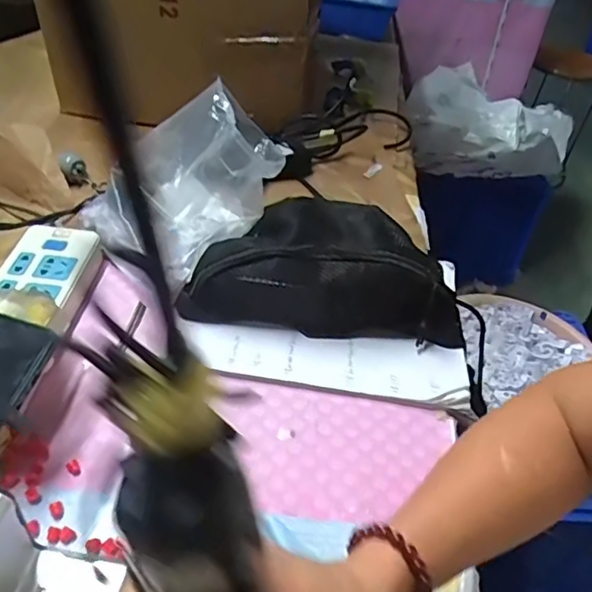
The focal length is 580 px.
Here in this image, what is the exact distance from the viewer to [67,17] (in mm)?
896

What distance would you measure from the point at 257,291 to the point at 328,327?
7.9 cm

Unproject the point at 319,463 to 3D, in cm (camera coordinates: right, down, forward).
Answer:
(1.9, 13.8, 47.3)

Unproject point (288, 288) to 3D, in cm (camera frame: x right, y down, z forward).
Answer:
(-0.7, -0.7, 55.7)

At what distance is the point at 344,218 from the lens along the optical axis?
60.6 centimetres

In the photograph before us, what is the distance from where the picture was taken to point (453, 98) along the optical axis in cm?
191.5

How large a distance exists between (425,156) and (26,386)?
157.3 centimetres

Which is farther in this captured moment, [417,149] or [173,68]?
[417,149]

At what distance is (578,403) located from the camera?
1.125 ft

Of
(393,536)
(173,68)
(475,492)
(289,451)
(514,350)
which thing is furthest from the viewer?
(514,350)

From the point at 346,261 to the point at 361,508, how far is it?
22.6 centimetres

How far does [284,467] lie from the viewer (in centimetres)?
46.9

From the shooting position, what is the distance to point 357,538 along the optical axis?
30.7cm

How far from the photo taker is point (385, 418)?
515 mm

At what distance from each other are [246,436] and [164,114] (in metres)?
0.629

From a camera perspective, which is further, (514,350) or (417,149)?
(417,149)

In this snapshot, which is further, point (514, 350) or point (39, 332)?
point (514, 350)

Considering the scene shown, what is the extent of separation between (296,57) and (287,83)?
41 mm

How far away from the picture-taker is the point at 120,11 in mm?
864

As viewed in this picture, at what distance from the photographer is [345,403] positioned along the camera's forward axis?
1.716ft

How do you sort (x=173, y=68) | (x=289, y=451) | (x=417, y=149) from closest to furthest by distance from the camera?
1. (x=289, y=451)
2. (x=173, y=68)
3. (x=417, y=149)

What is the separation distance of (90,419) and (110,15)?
660 millimetres

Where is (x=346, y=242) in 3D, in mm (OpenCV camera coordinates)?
(50, -53, 572)
